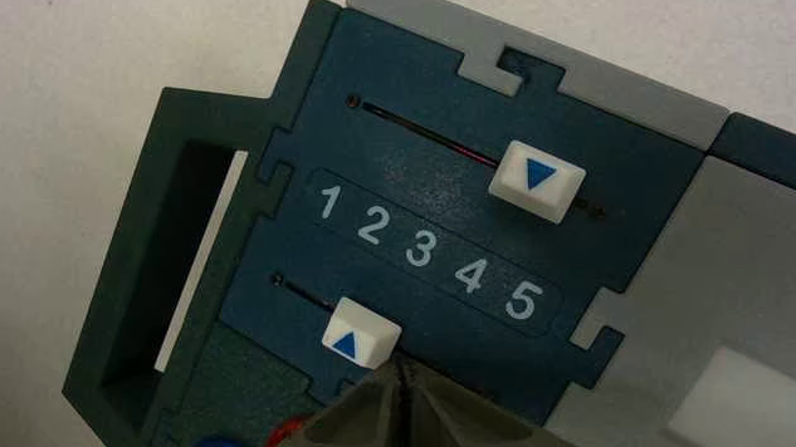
bottom slider pixel: (359, 334)
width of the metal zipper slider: no metal zipper slider in view
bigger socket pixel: bigger socket not found
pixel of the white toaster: white toaster not visible
